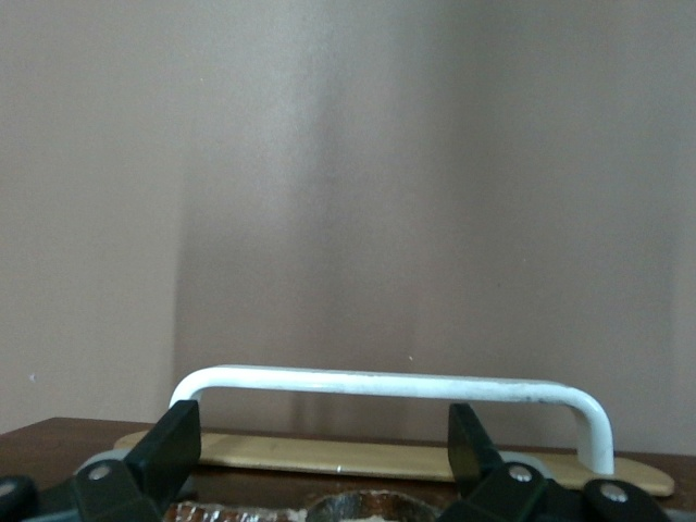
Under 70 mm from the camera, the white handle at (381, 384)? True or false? False
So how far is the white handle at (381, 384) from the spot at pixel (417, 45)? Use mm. Around 248 mm
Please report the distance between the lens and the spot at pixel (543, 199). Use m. Around 0.294 m
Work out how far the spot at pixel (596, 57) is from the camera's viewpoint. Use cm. Around 29.2 cm
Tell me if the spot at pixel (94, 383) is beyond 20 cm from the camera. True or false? True
